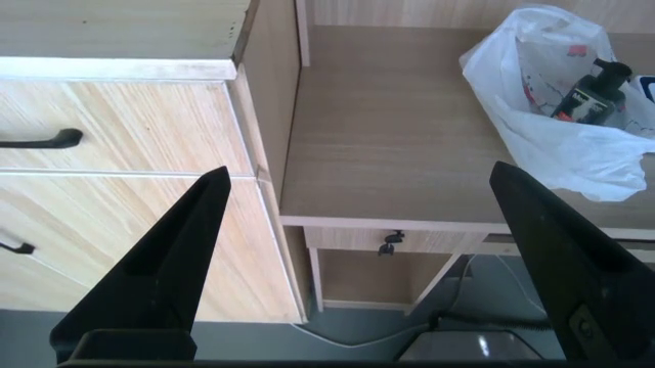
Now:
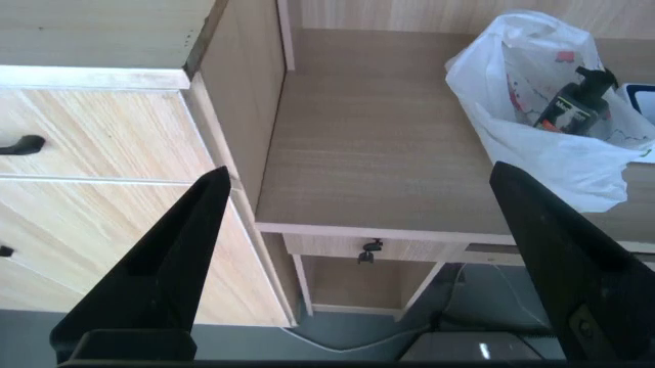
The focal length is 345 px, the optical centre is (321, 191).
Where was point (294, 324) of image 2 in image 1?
[305, 320]
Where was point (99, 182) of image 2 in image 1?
[131, 176]
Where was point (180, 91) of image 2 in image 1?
[225, 82]
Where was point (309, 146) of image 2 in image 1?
[328, 141]
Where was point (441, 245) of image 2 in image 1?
[460, 236]
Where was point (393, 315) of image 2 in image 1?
[403, 309]
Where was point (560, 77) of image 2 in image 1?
[571, 71]
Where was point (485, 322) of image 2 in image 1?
[491, 316]
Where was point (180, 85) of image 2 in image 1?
[227, 75]
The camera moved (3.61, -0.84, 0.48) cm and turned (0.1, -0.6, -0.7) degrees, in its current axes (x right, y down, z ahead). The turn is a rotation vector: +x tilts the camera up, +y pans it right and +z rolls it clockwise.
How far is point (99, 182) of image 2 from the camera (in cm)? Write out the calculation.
Same point in image 1: (131, 176)
Lens distortion: small
With the camera's turn undone = (131, 176) rotated by (-0.1, 0.6, 0.7) degrees = (136, 174)
Disparity in x = 136 − 99 = 37 px
Pixels from centre = 136 − 321 = -185 px
Depth = (focal length × move right − pixels from centre × move ahead) / disparity = (345 × 3.61 − (-185) × 0.48) / 37 = (1245.45 − (-88.8)) / 37 = 1334.25 / 37 = 36.1 cm
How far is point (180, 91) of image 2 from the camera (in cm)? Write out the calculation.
Same point in image 1: (225, 82)
Lens distortion: small
With the camera's turn undone = (225, 82) rotated by (-0.1, 0.6, 0.7) degrees = (230, 82)
Disparity in x = 230 − 180 = 50 px
Pixels from centre = 230 − 321 = -91 px
Depth = (focal length × move right − pixels from centre × move ahead) / disparity = (345 × 3.61 − (-91) × 0.48) / 50 = (1245.45 − (-43.68)) / 50 = 1289.13 / 50 = 25.8 cm
